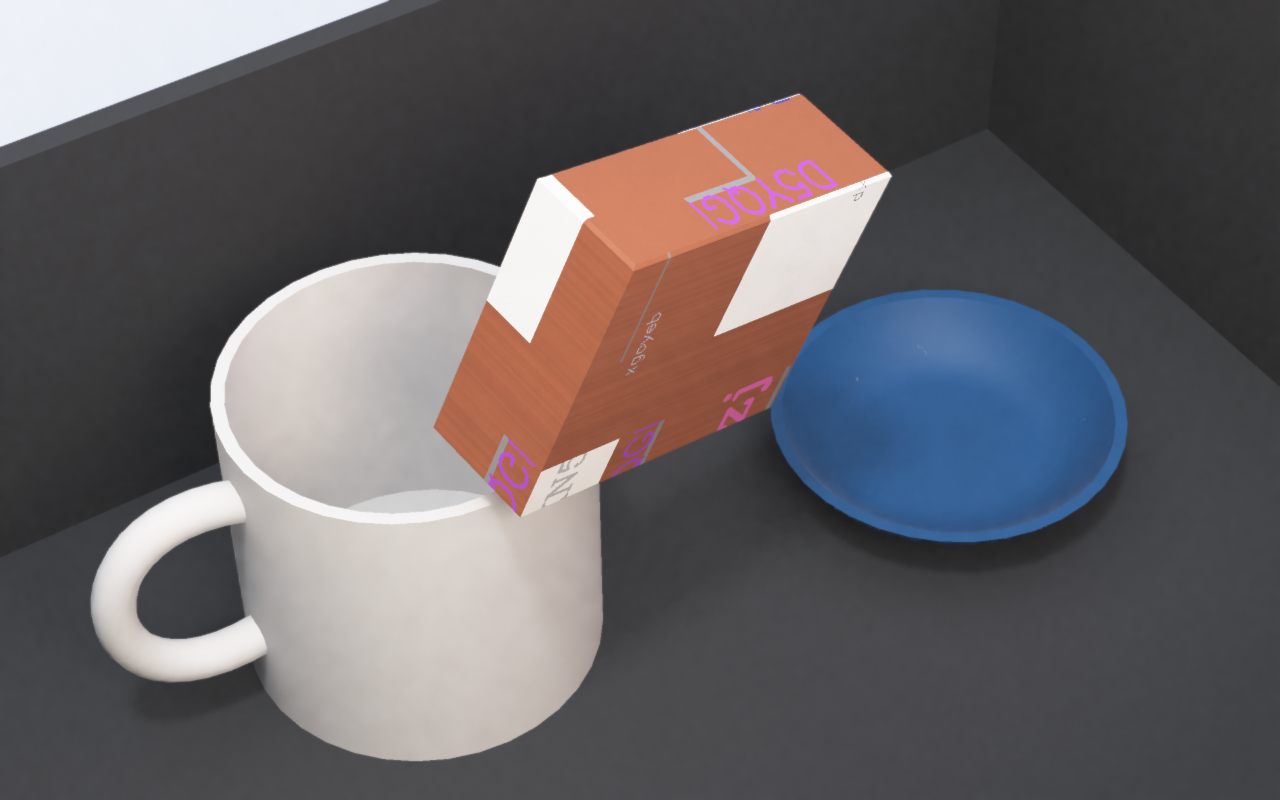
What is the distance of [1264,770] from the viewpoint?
2.159ft

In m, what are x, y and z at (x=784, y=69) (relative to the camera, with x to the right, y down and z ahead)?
(0.038, -0.088, 0.758)

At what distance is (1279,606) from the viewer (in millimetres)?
693

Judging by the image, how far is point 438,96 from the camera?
69.4cm

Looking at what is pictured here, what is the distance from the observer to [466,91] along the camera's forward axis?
69.8cm

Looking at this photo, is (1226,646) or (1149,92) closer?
(1226,646)

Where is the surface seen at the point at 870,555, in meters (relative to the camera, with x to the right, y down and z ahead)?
(0.057, 0.039, 0.706)

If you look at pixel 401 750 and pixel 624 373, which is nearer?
pixel 624 373

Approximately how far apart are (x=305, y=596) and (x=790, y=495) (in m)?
0.15

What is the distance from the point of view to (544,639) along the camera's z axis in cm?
65.1

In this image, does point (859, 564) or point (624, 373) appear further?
point (859, 564)

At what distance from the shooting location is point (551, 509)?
62.4cm

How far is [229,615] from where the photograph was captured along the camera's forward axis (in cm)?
69.4

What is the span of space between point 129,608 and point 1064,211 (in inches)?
11.92

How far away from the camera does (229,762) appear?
662mm

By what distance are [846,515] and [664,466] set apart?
0.05m

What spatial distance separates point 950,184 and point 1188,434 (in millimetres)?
113
